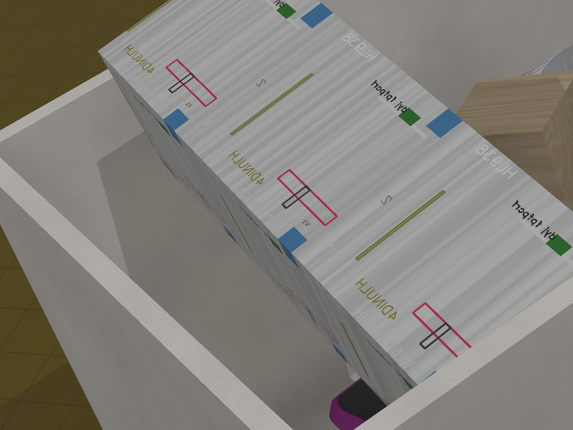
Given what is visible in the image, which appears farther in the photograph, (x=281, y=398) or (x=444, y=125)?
(x=281, y=398)

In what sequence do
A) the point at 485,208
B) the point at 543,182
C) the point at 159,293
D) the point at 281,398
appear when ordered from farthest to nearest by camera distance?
the point at 281,398
the point at 159,293
the point at 543,182
the point at 485,208

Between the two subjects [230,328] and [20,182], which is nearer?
[20,182]

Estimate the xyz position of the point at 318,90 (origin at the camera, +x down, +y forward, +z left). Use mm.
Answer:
(-43, 510, -11)

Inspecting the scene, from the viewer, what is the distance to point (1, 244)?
0.941 metres

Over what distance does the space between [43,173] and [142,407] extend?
112 millimetres

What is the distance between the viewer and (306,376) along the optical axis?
0.733 metres

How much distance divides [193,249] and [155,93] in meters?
0.145

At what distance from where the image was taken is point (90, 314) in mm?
547

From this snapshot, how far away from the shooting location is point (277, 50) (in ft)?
1.729

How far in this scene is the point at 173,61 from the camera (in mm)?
539

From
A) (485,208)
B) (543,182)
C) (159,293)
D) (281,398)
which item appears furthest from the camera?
(281,398)

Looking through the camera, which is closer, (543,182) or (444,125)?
(444,125)

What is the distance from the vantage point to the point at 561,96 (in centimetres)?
55.4

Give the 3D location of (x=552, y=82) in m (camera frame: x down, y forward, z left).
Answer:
(-0.051, 0.566, -0.102)

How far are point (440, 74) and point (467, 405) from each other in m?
0.311

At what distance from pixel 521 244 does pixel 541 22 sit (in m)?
0.301

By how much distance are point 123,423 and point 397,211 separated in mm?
206

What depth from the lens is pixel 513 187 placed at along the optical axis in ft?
1.513

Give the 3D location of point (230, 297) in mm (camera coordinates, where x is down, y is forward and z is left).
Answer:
(39, 687, 26)

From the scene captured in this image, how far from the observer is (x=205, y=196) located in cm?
56.2

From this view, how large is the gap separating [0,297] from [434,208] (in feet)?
1.596

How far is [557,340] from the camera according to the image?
1.404 feet
